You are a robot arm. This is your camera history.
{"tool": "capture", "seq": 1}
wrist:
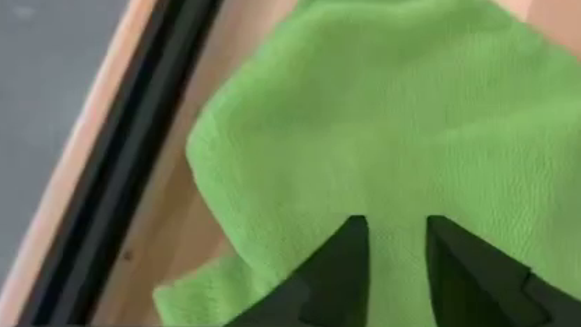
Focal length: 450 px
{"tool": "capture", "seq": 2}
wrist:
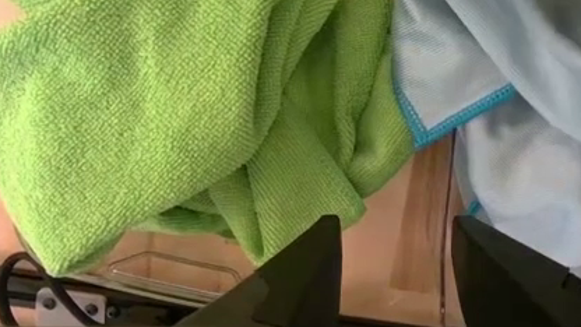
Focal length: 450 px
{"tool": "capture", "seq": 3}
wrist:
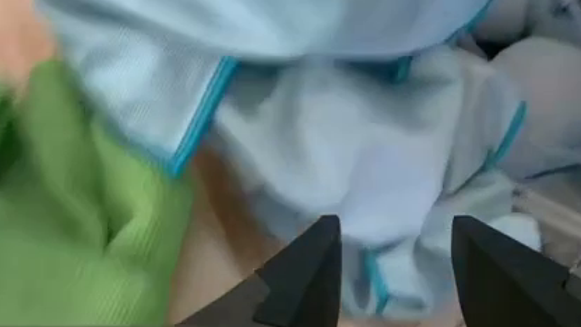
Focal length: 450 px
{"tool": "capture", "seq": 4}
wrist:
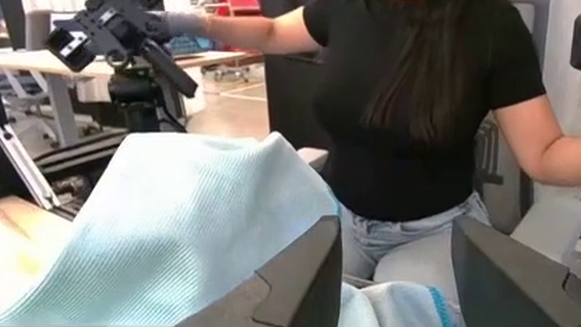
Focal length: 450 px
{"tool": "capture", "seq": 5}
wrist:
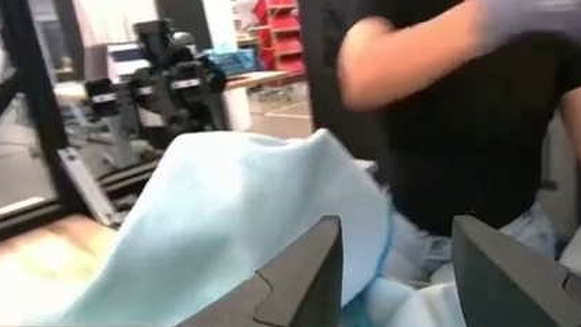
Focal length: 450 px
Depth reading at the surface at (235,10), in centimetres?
435.3 centimetres
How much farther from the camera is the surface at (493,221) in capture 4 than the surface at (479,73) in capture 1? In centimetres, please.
56.9 centimetres
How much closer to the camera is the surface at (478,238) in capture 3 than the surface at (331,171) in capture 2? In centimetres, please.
13.6 centimetres
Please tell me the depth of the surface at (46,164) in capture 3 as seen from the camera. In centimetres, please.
18.7 centimetres
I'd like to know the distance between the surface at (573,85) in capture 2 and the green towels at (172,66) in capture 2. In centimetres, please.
14.8 centimetres
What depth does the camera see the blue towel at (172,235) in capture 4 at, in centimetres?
17.1 centimetres
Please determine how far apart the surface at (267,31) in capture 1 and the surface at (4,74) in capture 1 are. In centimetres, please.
82.2 centimetres
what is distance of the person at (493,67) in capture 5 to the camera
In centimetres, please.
64.5 centimetres
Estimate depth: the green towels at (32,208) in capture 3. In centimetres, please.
18.2 centimetres
